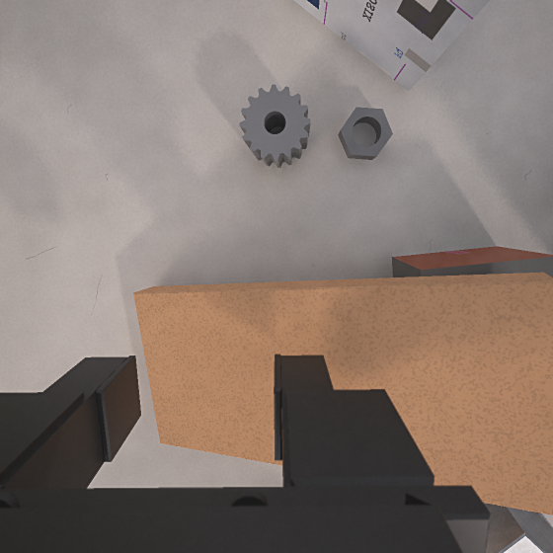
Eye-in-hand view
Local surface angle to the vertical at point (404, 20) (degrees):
0
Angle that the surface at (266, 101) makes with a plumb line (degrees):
90
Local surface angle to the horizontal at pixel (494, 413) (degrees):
19
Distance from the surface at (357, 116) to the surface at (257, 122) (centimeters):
4
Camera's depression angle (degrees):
80
